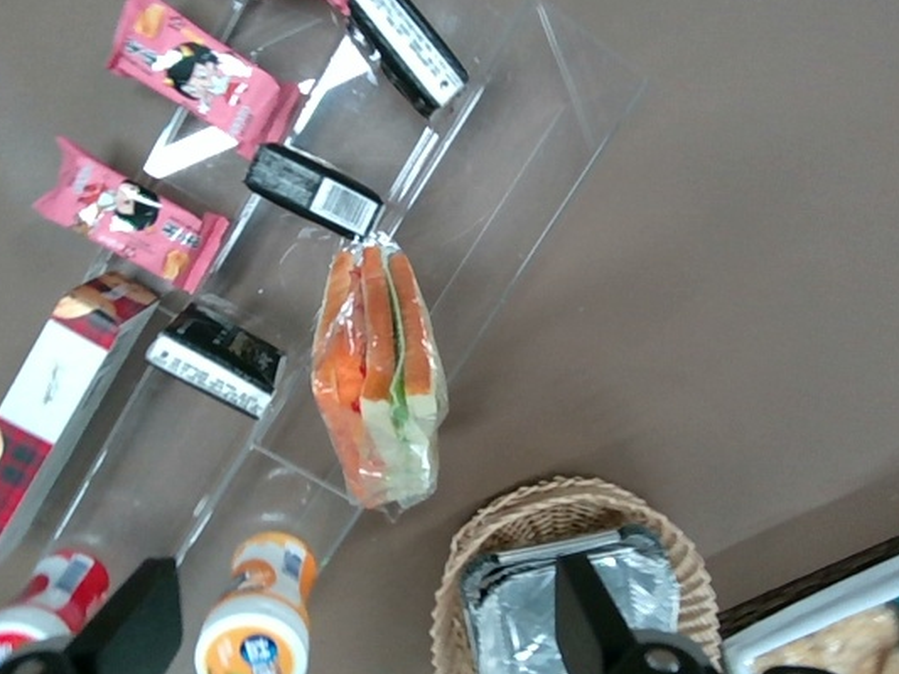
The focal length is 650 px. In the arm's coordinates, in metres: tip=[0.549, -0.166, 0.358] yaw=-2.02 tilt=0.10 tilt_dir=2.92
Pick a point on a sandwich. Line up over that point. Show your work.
Sandwich: at (378, 369)
Going straight down, the gripper lands at: (384, 404)
Gap right in the image ~ -0.002 m
Gap up in the image ~ 0.013 m
Image right, in the arm's axes = (cos(yaw), sin(yaw)) = (cos(-2.02), sin(-2.02)) = (-0.434, -0.901)
Image up, in the arm's axes = (-sin(yaw), cos(yaw)) = (0.901, -0.434)
Move = gap right * image right + gap up * image up = -0.002 * (-0.434, -0.901) + 0.013 * (0.901, -0.434) = (0.013, -0.004) m
Target = tip + move = (0.549, -0.166) + (0.013, -0.004) = (0.562, -0.170) m
Distance to move = sqrt(0.013**2 + (-0.004)**2) = 0.014 m
Lined up already (within 0.02 m)? 0.014 < 0.02, so yes
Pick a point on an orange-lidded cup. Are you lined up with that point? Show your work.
Orange-lidded cup: at (257, 644)
Going straight down, the gripper lands at: (384, 404)
Gap right in the image ~ -0.067 m
Gap up in the image ~ -0.130 m
Image right, in the arm's axes = (cos(yaw), sin(yaw)) = (cos(-2.02), sin(-2.02)) = (-0.434, -0.901)
Image up, in the arm's axes = (-sin(yaw), cos(yaw)) = (0.901, -0.434)
Move = gap right * image right + gap up * image up = -0.067 * (-0.434, -0.901) + (-0.130) * (0.901, -0.434) = (-0.088, 0.117) m
Target = tip + move = (0.549, -0.166) + (-0.088, 0.117) = (0.461, -0.049) m
Distance to move = sqrt((-0.088)**2 + 0.117**2) = 0.146 m
Lined up (within 0.02 m)? 0.146 >= 0.02, so no
